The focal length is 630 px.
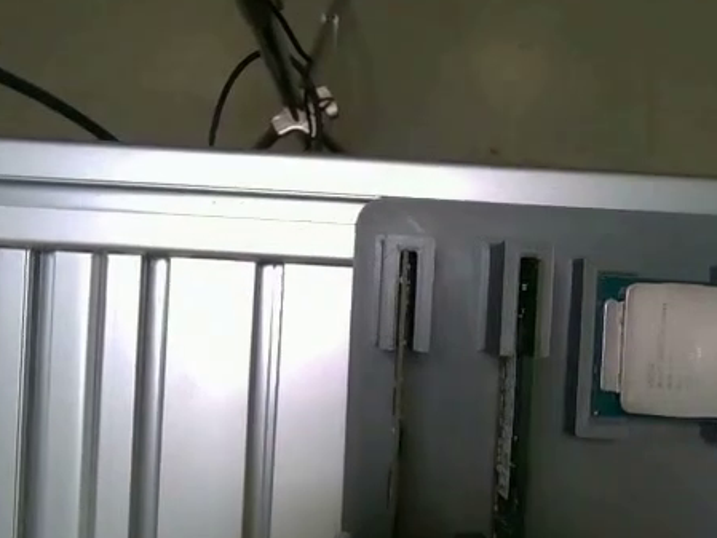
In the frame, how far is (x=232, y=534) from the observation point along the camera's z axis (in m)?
0.210

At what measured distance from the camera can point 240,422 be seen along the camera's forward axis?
0.700 feet

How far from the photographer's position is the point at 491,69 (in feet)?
3.622

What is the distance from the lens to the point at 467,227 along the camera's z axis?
0.212 m

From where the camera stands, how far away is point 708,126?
1101mm

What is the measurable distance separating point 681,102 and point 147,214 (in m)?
1.121

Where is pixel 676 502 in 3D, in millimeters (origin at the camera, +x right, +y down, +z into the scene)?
(107, 79, 205)

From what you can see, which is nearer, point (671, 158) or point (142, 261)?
point (142, 261)

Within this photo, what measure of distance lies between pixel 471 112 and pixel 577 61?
20.5cm

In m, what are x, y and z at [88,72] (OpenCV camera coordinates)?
(-0.457, -0.331, 1.087)

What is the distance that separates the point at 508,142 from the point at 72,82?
2.455ft

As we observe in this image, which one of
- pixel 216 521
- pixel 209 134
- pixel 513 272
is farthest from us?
pixel 209 134

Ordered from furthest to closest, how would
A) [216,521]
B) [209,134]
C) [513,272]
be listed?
[209,134]
[216,521]
[513,272]

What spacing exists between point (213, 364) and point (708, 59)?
3.874 ft

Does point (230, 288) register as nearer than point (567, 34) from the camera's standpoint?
Yes

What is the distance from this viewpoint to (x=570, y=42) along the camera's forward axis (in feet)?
3.644

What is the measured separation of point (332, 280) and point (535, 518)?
0.347ft

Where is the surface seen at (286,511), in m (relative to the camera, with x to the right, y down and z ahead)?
(-0.025, 0.084, 0.210)

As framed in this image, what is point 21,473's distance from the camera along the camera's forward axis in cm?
21.1

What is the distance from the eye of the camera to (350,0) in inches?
43.60

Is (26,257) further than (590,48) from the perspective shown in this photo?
No

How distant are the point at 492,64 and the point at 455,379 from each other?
0.996m

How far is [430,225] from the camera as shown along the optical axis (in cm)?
21.2
